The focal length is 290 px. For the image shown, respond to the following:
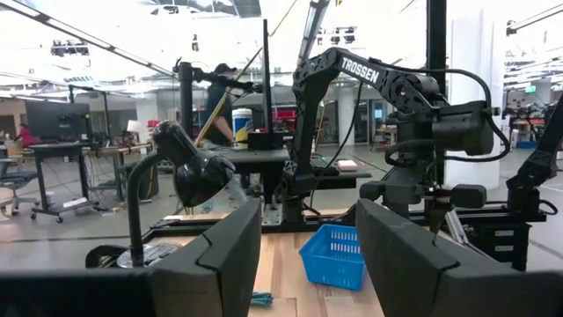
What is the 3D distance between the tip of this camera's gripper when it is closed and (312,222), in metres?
0.638

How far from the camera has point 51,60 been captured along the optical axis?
427.4cm

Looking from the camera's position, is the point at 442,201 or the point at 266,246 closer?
the point at 442,201

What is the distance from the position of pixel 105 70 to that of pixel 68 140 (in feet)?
4.988

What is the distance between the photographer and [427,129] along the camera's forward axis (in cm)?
43.4

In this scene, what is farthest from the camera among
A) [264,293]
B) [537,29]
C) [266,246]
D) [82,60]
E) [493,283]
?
[82,60]

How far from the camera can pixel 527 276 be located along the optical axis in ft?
0.131

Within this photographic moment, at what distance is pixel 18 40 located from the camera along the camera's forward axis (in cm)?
408.8

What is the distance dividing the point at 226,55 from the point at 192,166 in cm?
425.7

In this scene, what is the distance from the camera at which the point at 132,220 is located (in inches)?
21.84

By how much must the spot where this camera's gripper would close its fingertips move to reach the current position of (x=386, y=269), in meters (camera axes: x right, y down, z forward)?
(0.019, 0.012, -0.028)

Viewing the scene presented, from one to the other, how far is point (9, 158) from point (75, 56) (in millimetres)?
1767

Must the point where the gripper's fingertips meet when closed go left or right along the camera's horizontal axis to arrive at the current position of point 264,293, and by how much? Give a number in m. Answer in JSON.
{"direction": "left", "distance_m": 0.040}

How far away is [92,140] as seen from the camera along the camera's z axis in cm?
368.7

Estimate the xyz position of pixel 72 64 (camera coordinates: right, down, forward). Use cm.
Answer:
(-326.1, -148.8, 435.2)

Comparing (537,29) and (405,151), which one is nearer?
(405,151)

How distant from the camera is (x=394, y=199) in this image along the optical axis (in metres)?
0.466

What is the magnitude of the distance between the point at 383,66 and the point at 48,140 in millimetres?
4224

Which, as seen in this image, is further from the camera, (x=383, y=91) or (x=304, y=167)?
(x=304, y=167)

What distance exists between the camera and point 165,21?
4.118 meters

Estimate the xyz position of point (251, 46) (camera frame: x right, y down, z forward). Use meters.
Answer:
(-0.496, -1.736, 4.298)

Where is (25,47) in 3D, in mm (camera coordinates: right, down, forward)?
(-3756, -1647, 4115)

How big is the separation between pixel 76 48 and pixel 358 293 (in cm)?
544.0

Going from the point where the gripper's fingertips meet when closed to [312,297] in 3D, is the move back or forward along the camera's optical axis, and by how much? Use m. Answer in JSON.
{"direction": "forward", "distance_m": 0.333}

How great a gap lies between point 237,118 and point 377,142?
9.940ft

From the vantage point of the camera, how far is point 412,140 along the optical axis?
0.443 meters

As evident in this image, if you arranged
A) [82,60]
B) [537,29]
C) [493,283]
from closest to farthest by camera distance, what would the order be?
[493,283]
[537,29]
[82,60]
